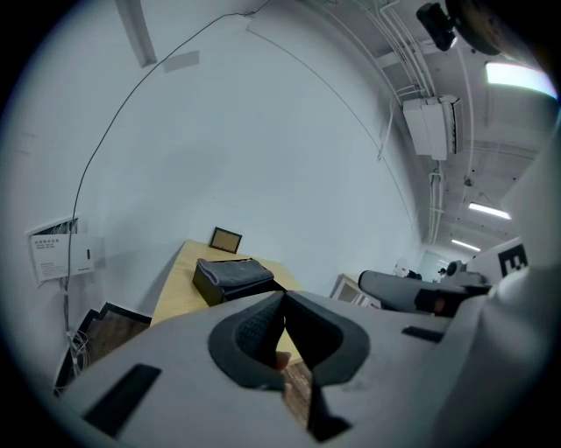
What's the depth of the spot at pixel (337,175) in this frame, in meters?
The estimated depth of the spot at pixel (337,175) from the camera is 0.935 meters.
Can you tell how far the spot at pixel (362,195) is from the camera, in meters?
Looking through the camera, the spot at pixel (362,195) is about 1.145 meters away.
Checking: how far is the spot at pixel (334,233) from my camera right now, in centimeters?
The camera is separated from the spot at pixel (334,233) by 106.1 centimeters.
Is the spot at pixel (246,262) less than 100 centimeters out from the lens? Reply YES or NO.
YES
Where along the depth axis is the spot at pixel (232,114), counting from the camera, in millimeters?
The distance from the camera to the spot at pixel (232,114) is 536 millimeters.
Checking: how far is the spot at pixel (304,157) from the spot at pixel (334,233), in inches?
The spot at pixel (304,157) and the spot at pixel (334,233) sit about 25.5 inches from each other.
